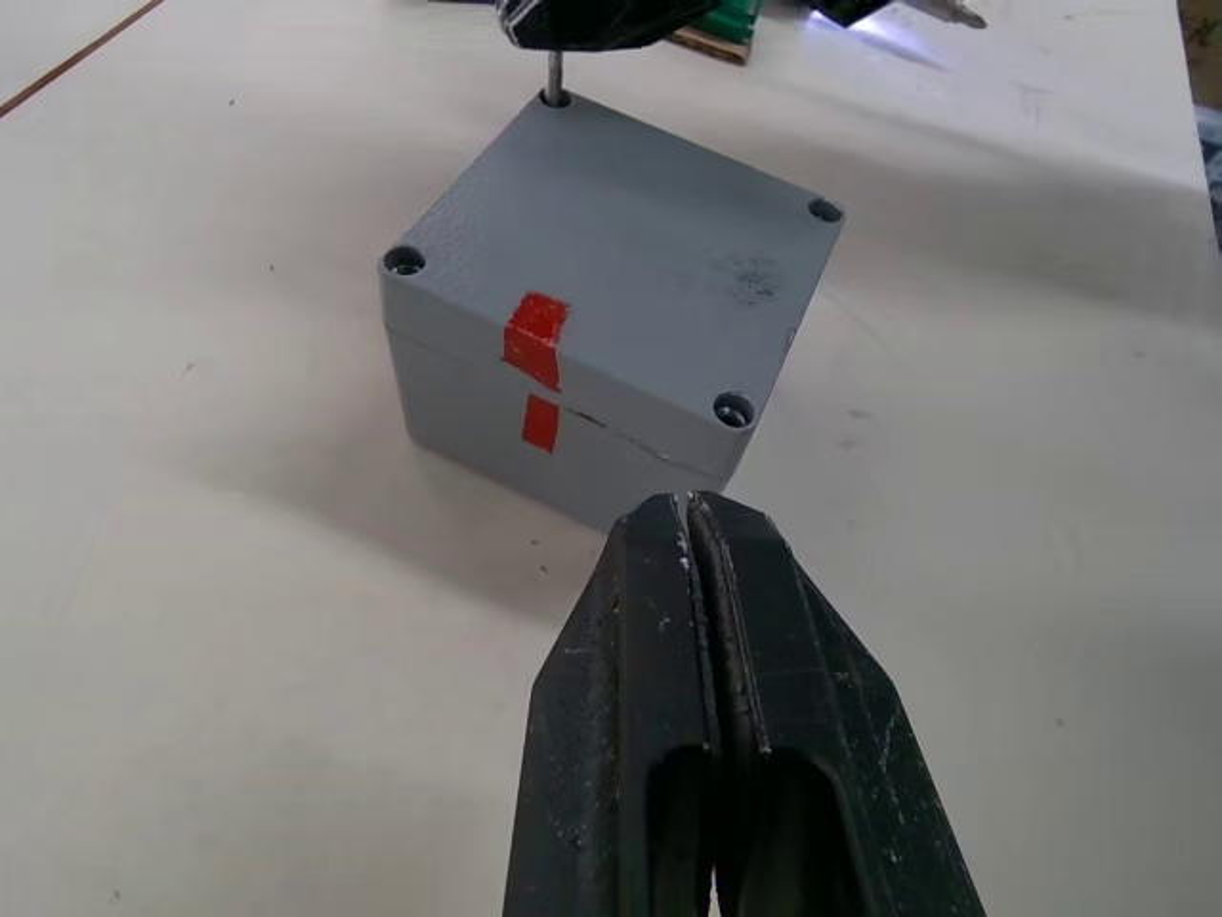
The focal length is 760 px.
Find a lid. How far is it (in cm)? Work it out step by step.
Pixel: (629, 251)
Opposite edges: (447, 192), (785, 347)
Apparent size = √((785 - 447)² + (347 - 192)²) = 372 px
Real size ≈ 7.3 cm
Depth = focal length × real size / apparent size = 760 × 7.3 / 372 = 14.9 cm
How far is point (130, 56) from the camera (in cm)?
24.1
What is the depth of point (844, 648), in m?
0.07
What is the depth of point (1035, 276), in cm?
24.7
